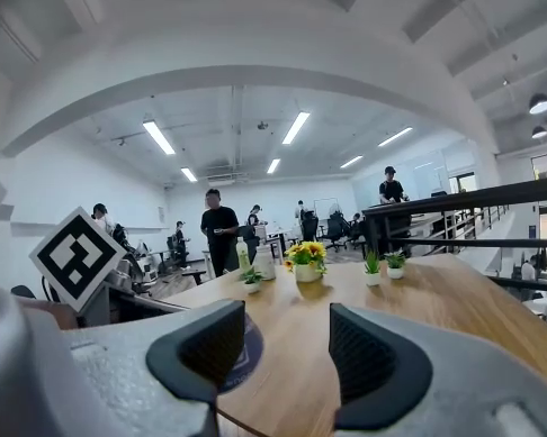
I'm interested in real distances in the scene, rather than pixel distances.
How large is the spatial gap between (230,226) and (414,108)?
288.1cm

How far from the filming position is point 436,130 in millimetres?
3331

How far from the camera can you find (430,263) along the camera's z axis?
513 millimetres

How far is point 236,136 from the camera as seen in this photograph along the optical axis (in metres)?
4.121

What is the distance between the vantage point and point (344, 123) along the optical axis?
3.858 meters

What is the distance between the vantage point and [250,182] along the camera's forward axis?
586.0cm

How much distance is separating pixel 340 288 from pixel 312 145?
5.181 m

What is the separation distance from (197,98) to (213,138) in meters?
1.452

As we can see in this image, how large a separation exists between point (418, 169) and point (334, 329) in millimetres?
5930

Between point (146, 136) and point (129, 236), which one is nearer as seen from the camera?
point (146, 136)

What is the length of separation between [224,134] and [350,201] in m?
4.562

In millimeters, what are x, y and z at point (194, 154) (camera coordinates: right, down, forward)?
(-2298, -1839, 4577)

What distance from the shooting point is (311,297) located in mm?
532

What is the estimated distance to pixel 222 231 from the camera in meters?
2.205

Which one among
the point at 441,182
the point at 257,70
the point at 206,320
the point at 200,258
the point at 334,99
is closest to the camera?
the point at 206,320

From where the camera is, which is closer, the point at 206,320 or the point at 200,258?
the point at 206,320

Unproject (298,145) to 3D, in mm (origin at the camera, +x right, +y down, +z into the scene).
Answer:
(744, -2228, 4908)

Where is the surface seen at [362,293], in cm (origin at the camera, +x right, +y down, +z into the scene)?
(27.8, 23.8, 46.5)

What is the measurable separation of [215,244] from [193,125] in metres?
2.757

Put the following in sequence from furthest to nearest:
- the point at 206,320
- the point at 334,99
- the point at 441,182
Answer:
the point at 441,182, the point at 334,99, the point at 206,320

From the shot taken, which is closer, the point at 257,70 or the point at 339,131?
the point at 257,70

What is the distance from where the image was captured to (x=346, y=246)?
444.3cm

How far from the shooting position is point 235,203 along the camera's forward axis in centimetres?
579.3
